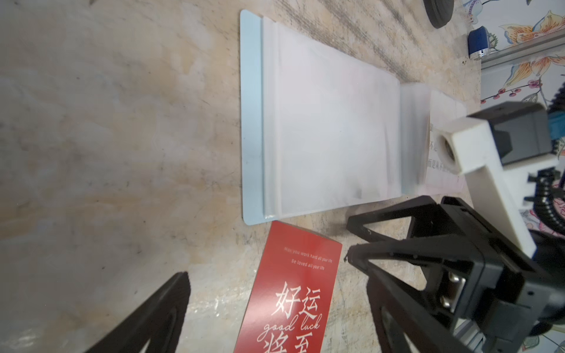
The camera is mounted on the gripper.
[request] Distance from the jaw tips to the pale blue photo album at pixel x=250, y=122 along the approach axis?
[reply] 0.082 metres
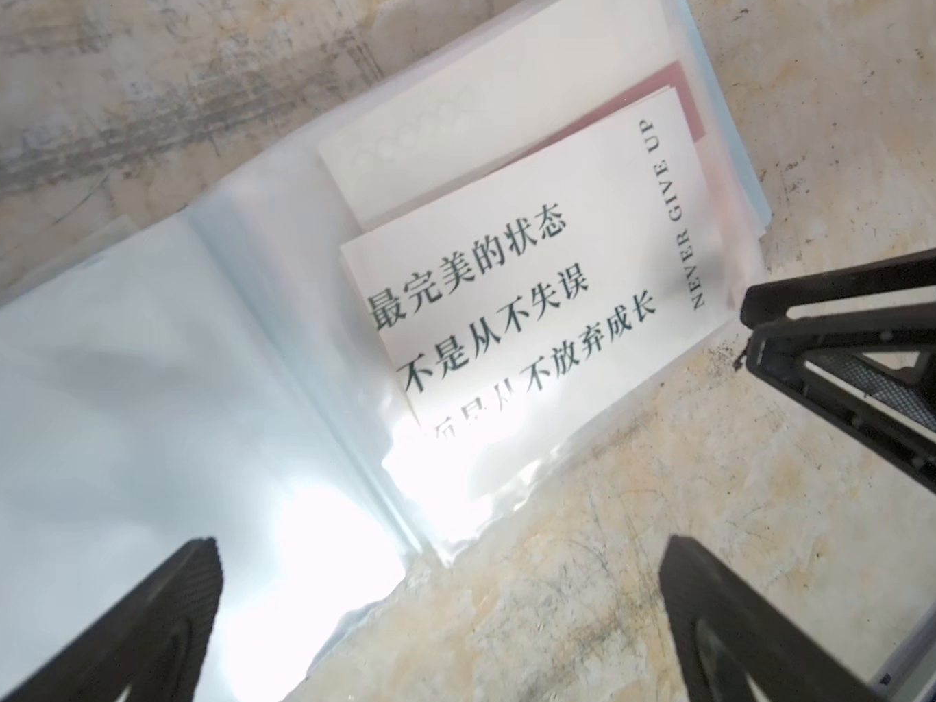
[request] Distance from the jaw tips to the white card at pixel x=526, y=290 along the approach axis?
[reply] 0.082 metres
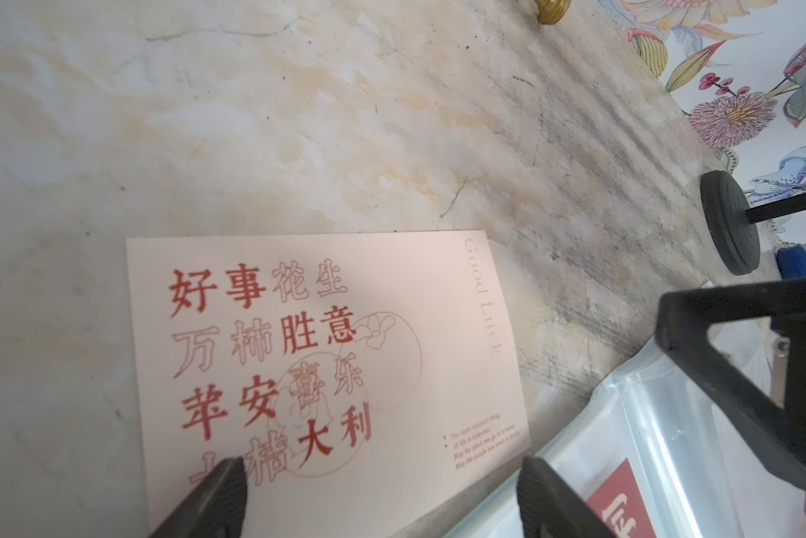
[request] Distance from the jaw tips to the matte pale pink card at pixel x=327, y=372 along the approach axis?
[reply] 0.031 metres
